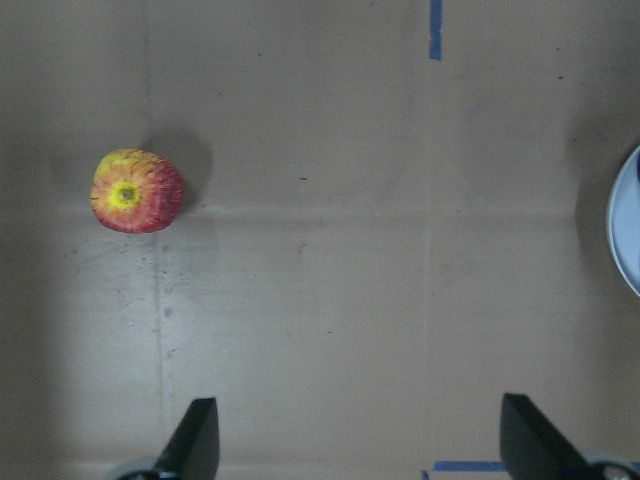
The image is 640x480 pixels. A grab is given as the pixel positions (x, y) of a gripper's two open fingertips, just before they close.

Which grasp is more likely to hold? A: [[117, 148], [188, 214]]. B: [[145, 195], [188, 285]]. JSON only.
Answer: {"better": "A", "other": "finger_hits_object"}

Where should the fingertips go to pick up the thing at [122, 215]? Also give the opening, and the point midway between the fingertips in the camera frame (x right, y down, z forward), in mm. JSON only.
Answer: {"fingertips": [[121, 242], [160, 140]], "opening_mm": 89, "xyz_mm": [-146, -40, 376]}

